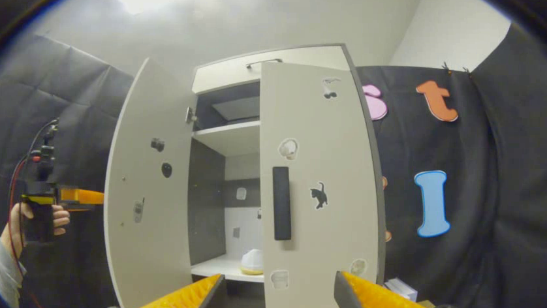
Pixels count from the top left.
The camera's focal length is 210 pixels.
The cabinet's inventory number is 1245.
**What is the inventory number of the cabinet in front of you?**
The cabinet's inventory number is 1245.

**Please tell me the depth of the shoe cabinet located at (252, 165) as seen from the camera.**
Approx. 81.4 centimetres.

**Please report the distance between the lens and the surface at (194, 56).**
Approx. 187.2 centimetres.

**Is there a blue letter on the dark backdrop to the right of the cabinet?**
Yes, there is a blue letter on the dark backdrop to the right of the cabinet.

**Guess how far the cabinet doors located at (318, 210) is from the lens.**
Approx. 40.3 centimetres.

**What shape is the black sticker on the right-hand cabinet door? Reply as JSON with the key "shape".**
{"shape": "cat"}

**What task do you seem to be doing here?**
You seem to be opening or closing the doors of a cabinet, perhaps to reach what is inside.

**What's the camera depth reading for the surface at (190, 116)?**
Approx. 58.3 centimetres.

